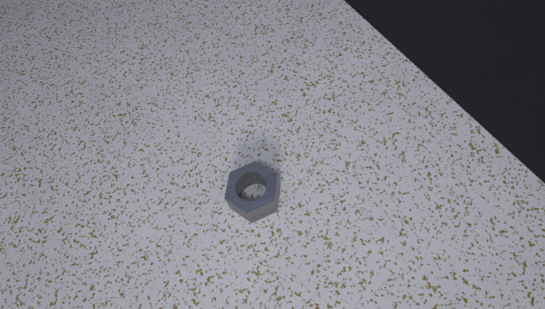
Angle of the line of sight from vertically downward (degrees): 32 deg
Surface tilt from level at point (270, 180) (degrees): 0 deg
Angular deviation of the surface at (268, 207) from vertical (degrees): 1 deg
